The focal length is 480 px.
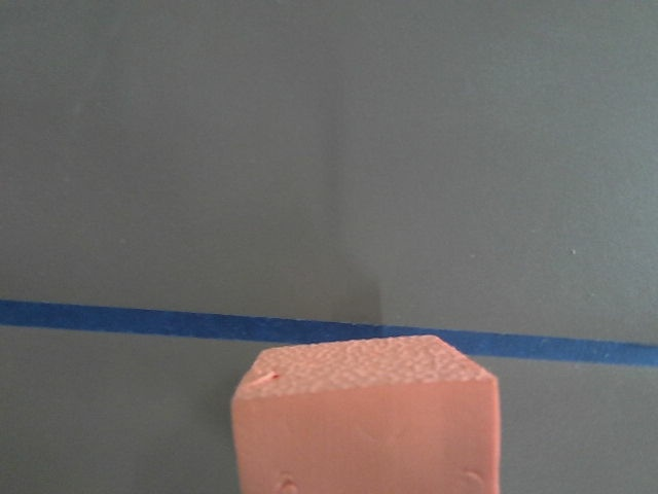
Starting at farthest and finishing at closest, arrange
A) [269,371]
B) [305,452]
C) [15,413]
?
[15,413] > [269,371] > [305,452]

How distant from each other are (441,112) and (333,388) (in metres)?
0.13

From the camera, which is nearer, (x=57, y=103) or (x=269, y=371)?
(x=269, y=371)

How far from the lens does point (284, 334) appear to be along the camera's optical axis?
0.618 ft

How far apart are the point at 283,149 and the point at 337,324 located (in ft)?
0.24

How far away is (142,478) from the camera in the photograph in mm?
183

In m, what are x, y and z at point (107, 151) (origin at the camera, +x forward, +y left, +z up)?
(0.186, 0.086, 0.038)

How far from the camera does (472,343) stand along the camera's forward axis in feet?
0.63

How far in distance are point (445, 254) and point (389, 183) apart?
3.7 centimetres

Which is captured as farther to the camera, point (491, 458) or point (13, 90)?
point (13, 90)

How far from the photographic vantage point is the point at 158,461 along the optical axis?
18.4cm

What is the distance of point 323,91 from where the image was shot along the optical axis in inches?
7.54

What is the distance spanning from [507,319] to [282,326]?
9.1cm

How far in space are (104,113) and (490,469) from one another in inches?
7.10

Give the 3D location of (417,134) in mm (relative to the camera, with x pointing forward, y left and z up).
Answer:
(194, -36, 47)

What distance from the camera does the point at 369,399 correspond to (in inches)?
4.38

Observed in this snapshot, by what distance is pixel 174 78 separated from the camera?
18.8 centimetres

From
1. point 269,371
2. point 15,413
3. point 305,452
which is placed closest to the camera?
point 305,452

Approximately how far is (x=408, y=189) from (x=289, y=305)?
0.218ft

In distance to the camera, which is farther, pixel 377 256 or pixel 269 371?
pixel 377 256

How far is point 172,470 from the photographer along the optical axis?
0.605 feet

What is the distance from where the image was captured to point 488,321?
0.636 feet

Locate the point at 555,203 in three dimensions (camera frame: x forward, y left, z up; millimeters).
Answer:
(197, -94, 19)
